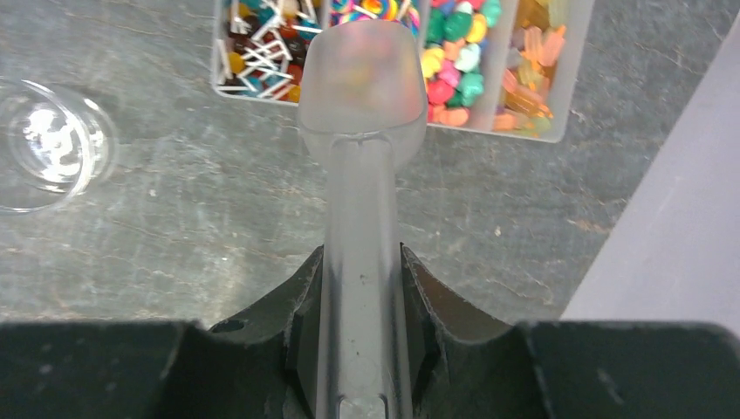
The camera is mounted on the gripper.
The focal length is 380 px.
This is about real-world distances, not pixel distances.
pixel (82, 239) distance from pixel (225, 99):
16 centimetres
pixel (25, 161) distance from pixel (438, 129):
33 centimetres
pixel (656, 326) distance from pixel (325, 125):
13 centimetres
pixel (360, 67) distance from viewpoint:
16 centimetres
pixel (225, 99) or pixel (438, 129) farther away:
pixel (438, 129)
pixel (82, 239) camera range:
30 centimetres
